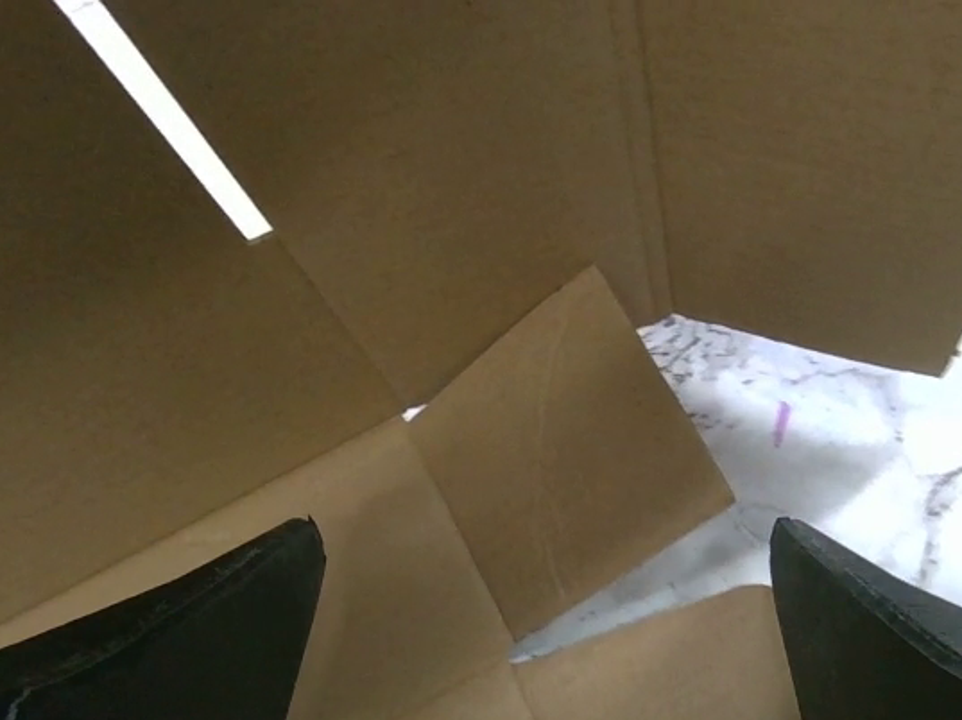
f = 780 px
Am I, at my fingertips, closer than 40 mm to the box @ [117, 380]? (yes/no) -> No.
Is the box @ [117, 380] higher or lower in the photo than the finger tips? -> Higher.
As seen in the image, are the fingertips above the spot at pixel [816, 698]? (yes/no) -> Yes.
